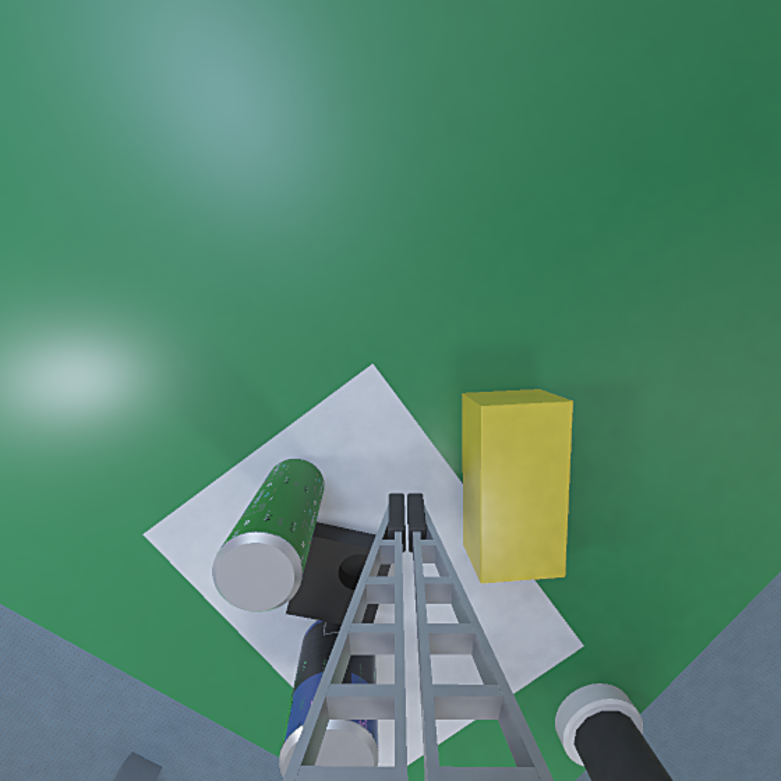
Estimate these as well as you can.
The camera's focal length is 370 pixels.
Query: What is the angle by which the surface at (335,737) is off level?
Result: 1°
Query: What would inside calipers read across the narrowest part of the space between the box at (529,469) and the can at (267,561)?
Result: 5.2 in
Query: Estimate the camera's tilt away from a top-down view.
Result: 10°
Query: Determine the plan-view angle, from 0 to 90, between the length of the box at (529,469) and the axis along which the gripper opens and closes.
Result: 88°
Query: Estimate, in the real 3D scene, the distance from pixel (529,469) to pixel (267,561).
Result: 8.1 in
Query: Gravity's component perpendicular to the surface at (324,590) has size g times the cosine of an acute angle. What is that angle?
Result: 0°
